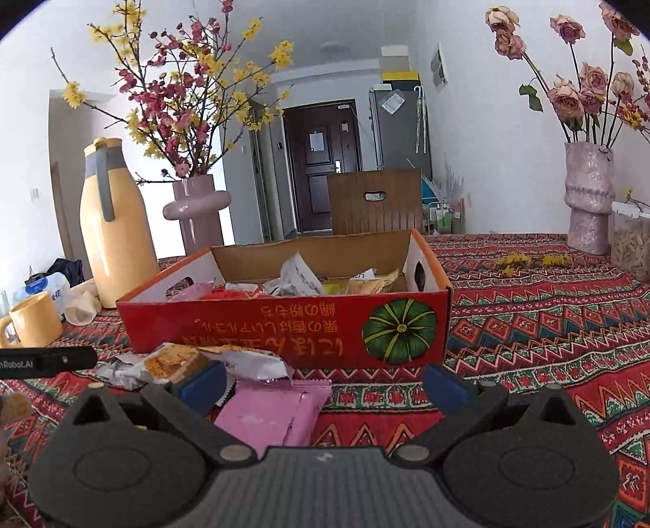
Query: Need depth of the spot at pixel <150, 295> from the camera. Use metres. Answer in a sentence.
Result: The camera is separated from the spot at pixel <150, 295> by 0.318 m.
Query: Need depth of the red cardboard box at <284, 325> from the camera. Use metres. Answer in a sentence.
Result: The camera is separated from the red cardboard box at <284, 325> by 0.237 m.
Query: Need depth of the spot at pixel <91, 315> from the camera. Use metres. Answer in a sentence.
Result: The camera is separated from the spot at pixel <91, 315> by 0.410 m.
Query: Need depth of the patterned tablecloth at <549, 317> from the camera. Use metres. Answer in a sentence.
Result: The camera is separated from the patterned tablecloth at <549, 317> by 0.273 m.
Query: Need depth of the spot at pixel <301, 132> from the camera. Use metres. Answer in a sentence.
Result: The camera is separated from the spot at pixel <301, 132> by 4.259 m.
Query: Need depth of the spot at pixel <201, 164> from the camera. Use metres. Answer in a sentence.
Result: The camera is separated from the spot at pixel <201, 164> by 0.536 m.
